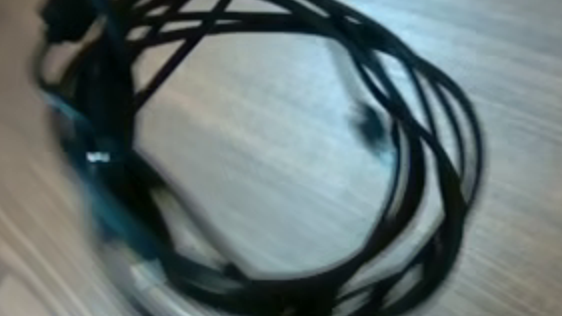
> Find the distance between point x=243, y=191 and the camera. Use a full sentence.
Seen from the camera, point x=243, y=191 lies at a depth of 0.54m.
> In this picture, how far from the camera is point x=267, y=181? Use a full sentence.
In this image, the depth of point x=267, y=181 is roughly 0.52m.
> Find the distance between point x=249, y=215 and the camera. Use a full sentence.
The range from the camera to point x=249, y=215 is 0.53m.
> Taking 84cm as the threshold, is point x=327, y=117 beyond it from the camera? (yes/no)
No.
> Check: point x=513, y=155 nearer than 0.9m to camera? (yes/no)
Yes.
